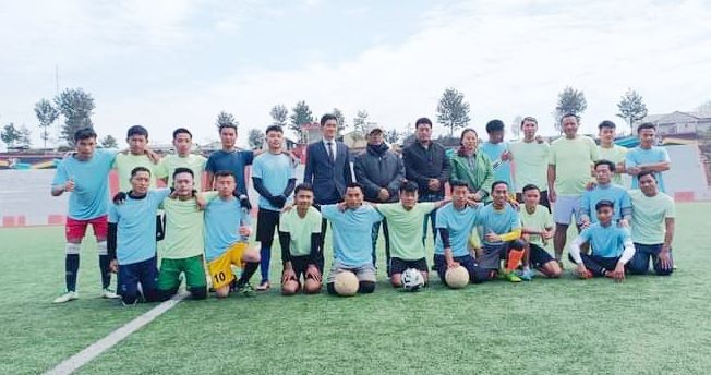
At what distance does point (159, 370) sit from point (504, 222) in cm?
391

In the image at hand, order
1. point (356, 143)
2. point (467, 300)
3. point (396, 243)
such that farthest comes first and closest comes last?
point (356, 143) → point (396, 243) → point (467, 300)

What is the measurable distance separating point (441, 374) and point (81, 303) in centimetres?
391

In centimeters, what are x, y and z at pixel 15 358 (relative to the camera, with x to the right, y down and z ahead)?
(-224, 113, 353)

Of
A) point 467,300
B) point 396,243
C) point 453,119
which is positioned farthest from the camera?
point 453,119

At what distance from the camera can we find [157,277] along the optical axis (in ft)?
17.2

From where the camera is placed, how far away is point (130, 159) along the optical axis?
5.60 meters

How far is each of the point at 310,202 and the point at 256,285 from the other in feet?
3.96

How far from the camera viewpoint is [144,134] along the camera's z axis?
5.65 meters

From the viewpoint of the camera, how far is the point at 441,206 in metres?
5.85

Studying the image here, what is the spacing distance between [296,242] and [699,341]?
356cm

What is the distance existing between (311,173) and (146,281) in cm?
204

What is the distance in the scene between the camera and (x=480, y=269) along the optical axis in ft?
18.2

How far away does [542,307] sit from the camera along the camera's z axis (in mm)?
4367

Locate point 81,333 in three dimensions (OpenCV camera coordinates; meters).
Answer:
(-2.10, 1.12, 4.10)

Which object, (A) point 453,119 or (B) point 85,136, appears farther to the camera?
(A) point 453,119

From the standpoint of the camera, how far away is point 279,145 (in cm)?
585

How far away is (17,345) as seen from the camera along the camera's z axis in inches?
151

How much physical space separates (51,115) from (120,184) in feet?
210

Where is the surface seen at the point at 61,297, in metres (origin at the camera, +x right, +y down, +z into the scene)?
(-2.98, 1.11, 5.42)

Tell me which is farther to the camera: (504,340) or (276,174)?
(276,174)

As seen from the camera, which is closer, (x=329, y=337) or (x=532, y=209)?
(x=329, y=337)

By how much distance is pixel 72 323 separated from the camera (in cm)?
445
